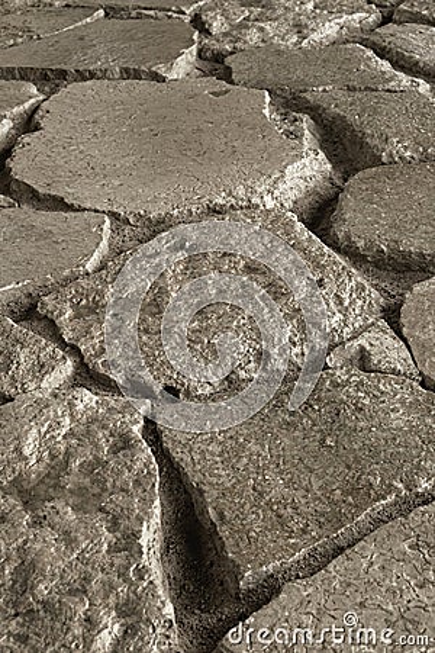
Can you tell me whether the paving stone at (170, 151) or the irregular stone slab at (213, 322) is closer to the camera? Format: JSON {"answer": "irregular stone slab"}
What distance is pixel (300, 338) from the camera at? In metres, please. Format: JSON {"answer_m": 1.99}
What depth would a depth sensor at the camera report for pixel (386, 261)? In metres, please. Format: JSON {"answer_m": 2.15}
Using depth, how far is pixel (300, 338) from the irregular stone slab at (213, 322)? In metres, please. Format: JSON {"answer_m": 0.11}
How far back from the lens is pixel (171, 472)? In metres, please. Format: JSON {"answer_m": 1.81}
I need the actual distance from the paving stone at (170, 151) to pixel (80, 37), not the on-screen one. In metres, please. Format: JSON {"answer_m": 0.57}
